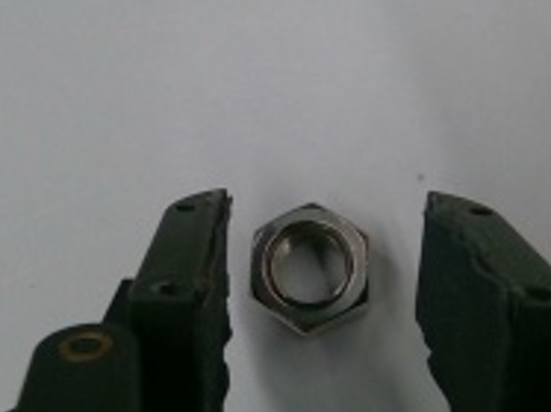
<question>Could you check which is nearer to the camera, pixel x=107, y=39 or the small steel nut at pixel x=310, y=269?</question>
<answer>The small steel nut at pixel x=310, y=269</answer>
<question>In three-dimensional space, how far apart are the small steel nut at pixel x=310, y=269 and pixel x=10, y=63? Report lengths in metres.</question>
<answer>0.085 meters</answer>
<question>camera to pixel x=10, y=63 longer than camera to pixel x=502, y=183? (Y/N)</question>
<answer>Y</answer>
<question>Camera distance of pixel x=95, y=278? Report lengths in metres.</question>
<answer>0.129 meters</answer>
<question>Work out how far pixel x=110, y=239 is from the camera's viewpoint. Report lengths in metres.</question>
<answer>0.131 meters</answer>
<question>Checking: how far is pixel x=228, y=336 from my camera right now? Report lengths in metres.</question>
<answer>0.118 meters</answer>
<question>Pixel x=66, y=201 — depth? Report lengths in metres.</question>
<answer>0.135 meters</answer>
